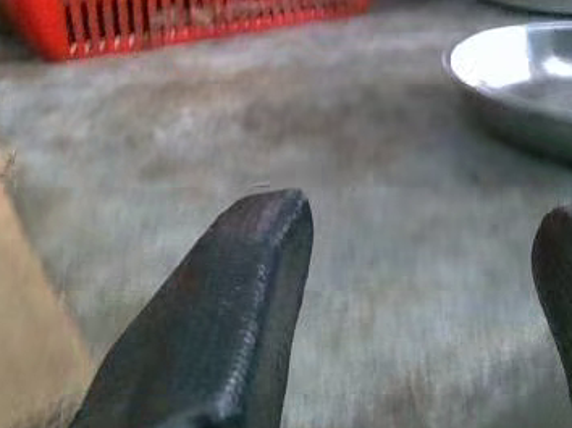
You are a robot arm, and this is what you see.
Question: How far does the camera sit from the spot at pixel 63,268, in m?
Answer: 0.217 meters

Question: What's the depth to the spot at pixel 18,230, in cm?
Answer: 22.6 centimeters

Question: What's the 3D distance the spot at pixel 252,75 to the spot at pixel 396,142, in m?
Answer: 0.131 meters

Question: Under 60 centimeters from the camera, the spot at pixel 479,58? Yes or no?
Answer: yes

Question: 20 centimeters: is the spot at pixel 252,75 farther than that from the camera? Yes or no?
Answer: yes

